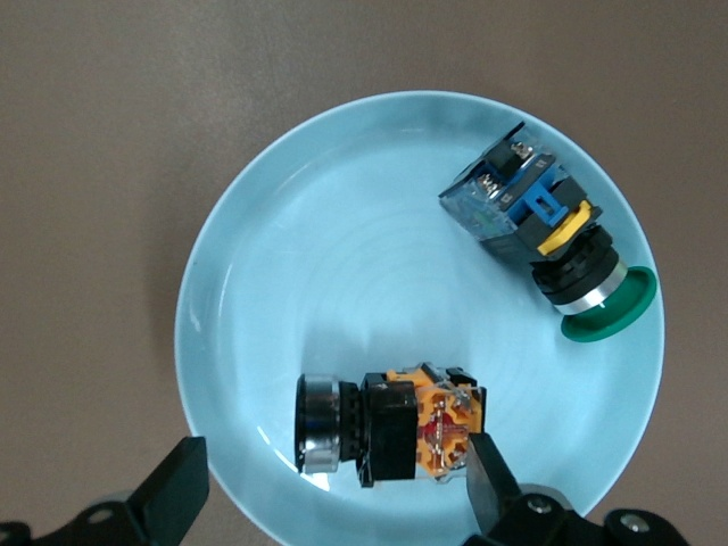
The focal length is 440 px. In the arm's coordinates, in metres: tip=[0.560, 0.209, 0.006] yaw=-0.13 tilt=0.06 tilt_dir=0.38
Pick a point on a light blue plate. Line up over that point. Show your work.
Light blue plate: pixel (283, 283)
Spot straight below the gripper: (339, 444)
Offset right in the image: about -0.020 m
Offset up in the image: about 0.060 m
Image right, in the arm's axes = (cos(yaw), sin(yaw)) = (cos(-0.13), sin(-0.13)) = (0.992, -0.130)
Image up, in the arm's axes = (-sin(yaw), cos(yaw)) = (0.130, 0.992)
Move = offset right * image right + offset up * image up = -0.020 * (0.992, -0.130) + 0.060 * (0.130, 0.992) = (-0.012, 0.062) m
Target = tip + move = (0.560, 0.209) + (-0.012, 0.062) = (0.548, 0.271) m
Length of the move = sqrt((-0.012)^2 + 0.062^2) = 0.063 m
Lined up to begin with (within 0.02 m)? 0.063 >= 0.02, so no
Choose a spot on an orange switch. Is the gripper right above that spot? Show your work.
Orange switch: pixel (388, 425)
Spot straight below the gripper: (339, 444)
Offset right in the image: about 0.018 m
Offset up in the image: about 0.012 m
Image right, in the arm's axes = (cos(yaw), sin(yaw)) = (cos(-0.13), sin(-0.13)) = (0.992, -0.130)
Image up, in the arm's axes = (-sin(yaw), cos(yaw)) = (0.130, 0.992)
Move = offset right * image right + offset up * image up = 0.018 * (0.992, -0.130) + 0.012 * (0.130, 0.992) = (0.019, 0.010) m
Target = tip + move = (0.560, 0.209) + (0.019, 0.010) = (0.579, 0.219) m
Length of the move = sqrt(0.019^2 + 0.010^2) = 0.021 m
Lined up (within 0.02 m)? 0.021 >= 0.02, so no
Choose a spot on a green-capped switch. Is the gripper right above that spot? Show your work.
Green-capped switch: pixel (545, 232)
Spot straight below the gripper: (339, 444)
Offset right in the image: about 0.073 m
Offset up in the image: about 0.076 m
Image right, in the arm's axes = (cos(yaw), sin(yaw)) = (cos(-0.13), sin(-0.13)) = (0.992, -0.130)
Image up, in the arm's axes = (-sin(yaw), cos(yaw)) = (0.130, 0.992)
Move = offset right * image right + offset up * image up = 0.073 * (0.992, -0.130) + 0.076 * (0.130, 0.992) = (0.082, 0.066) m
Target = tip + move = (0.560, 0.209) + (0.082, 0.066) = (0.642, 0.275) m
Length of the move = sqrt(0.082^2 + 0.066^2) = 0.105 m
Lined up (within 0.02 m)? 0.105 >= 0.02, so no
